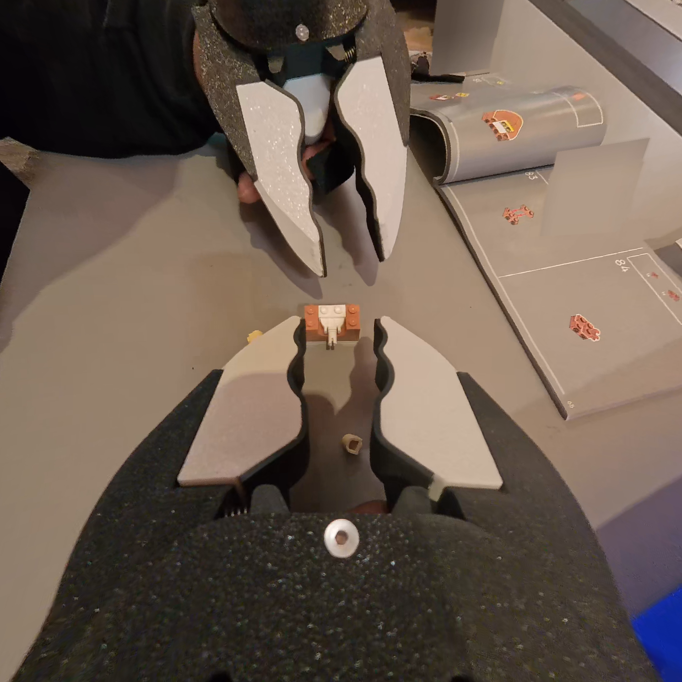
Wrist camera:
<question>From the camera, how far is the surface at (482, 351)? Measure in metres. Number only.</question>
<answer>0.175</answer>
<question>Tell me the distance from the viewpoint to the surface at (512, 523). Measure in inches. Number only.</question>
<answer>2.2</answer>
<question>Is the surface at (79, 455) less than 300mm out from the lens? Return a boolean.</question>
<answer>True</answer>
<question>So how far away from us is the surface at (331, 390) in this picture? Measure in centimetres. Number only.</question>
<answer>16.3</answer>
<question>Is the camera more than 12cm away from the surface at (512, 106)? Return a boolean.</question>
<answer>True</answer>
